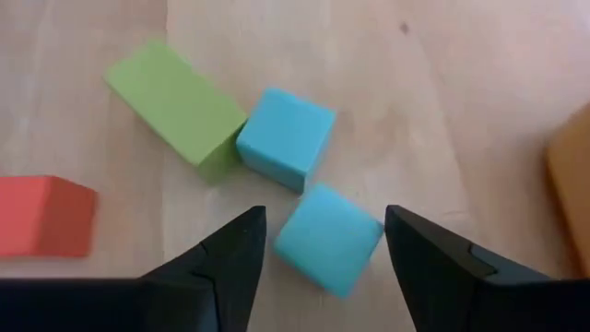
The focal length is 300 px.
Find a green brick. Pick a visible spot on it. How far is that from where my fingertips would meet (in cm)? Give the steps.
Where the fingertips would meet: pixel (325, 219), depth ≈ 10.9 cm
Green brick: pixel (191, 113), depth ≈ 11.5 cm
Forward = object depth − fingertip depth = 11.5 − 10.9 = 0.6 cm
Right of the fingertips ≈ -5.1 cm
Down from the fingertips ≈ -3.9 cm
Distance = √(forward² + right² + down²) = √(0.6² + (-5.1)² + (-3.9)²) = 6.4 cm
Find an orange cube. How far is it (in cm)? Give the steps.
Pixel: (48, 206)
Opposite edges: (48, 176), (48, 255)
Span in the image = 255 − 176 = 79 px
Physical span ≈ 2.9 cm
Distance = focal length × physical span / span in the image = 300 × 2.9 / 79 = 11.0 cm
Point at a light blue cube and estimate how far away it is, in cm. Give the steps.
Pixel: (326, 241)
Opposite edges: (292, 215), (366, 263)
Span in the image = √((366 − 292)² + (263 − 215)²) = 88 px
Physical span ≈ 3.1 cm
Distance = focal length × physical span / span in the image = 300 × 3.1 / 88 = 10.6 cm
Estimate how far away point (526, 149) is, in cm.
14.4
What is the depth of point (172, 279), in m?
0.059
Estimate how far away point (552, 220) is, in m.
0.133
